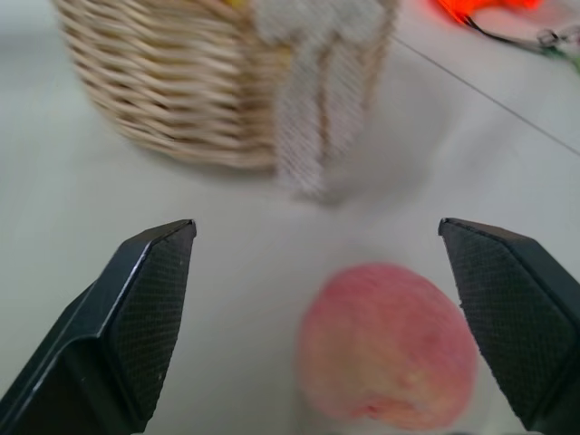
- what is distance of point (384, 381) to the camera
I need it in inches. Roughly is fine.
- 4 in
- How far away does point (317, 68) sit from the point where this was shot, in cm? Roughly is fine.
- 15 cm
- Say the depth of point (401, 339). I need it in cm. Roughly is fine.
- 11 cm
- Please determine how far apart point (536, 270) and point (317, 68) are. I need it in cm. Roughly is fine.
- 12 cm
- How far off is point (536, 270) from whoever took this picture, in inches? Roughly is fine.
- 3 in
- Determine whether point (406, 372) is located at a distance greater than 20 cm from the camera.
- no
